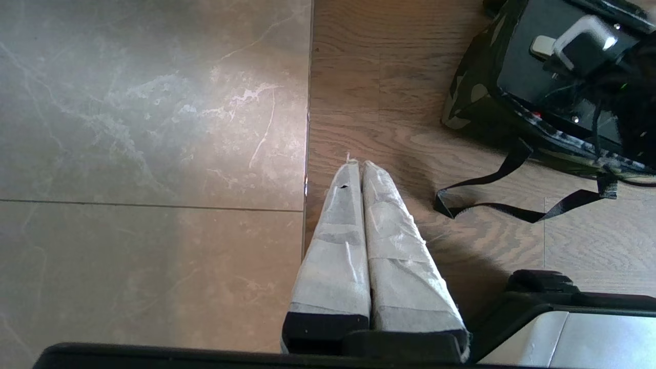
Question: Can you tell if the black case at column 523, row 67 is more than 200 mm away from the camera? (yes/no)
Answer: yes

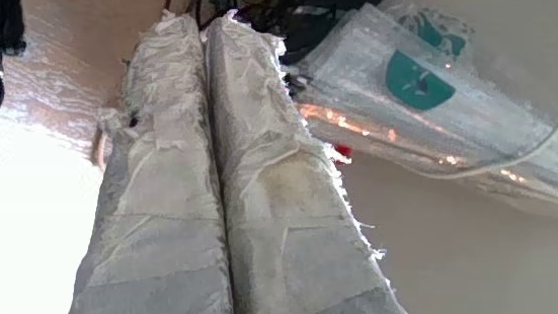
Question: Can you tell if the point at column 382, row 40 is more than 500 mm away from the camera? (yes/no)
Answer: yes

